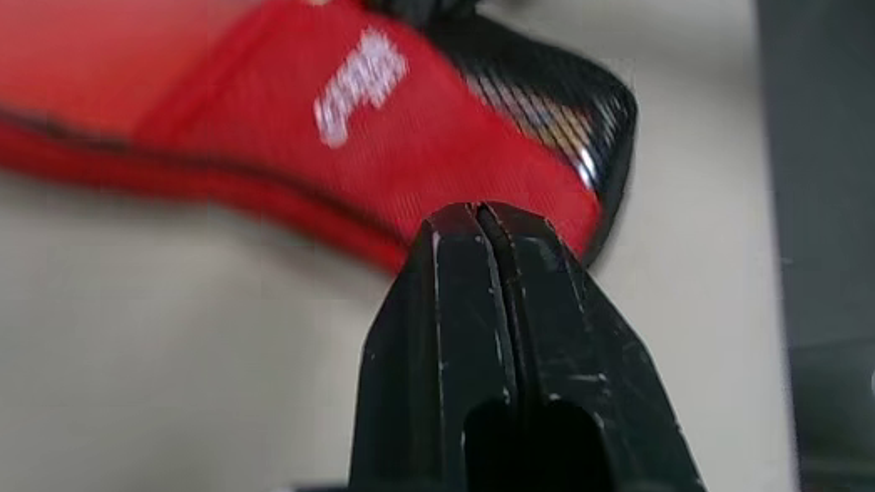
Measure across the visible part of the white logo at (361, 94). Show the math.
True span ~ 1.6 cm
Endpoints: (335, 75), (378, 106)
Span in pixels = sqrt((378 - 335)**2 + (106 - 75)**2) = 53 px
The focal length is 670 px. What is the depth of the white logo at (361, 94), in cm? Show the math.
Distance from the camera = focal length * true span / span in pixels = 670 * 1.6 / 53 = 20.2 cm
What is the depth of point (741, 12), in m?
0.317
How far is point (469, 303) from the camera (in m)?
0.068
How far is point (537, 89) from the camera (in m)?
0.218
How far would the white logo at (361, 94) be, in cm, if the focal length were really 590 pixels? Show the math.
Distance from the camera = focal length * true span / span in pixels = 590 * 1.6 / 53 = 17.8 cm
